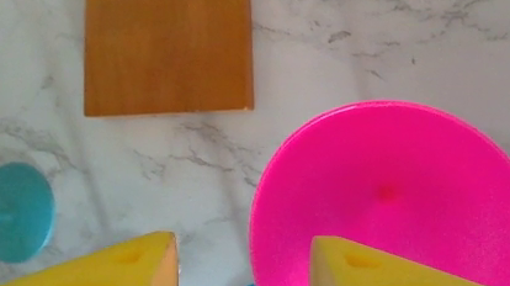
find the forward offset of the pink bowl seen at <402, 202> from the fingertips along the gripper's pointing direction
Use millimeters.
47mm.
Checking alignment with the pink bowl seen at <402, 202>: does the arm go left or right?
Right.
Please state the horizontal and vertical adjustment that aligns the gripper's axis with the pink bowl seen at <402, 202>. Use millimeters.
Right: 47mm, then down: 25mm.
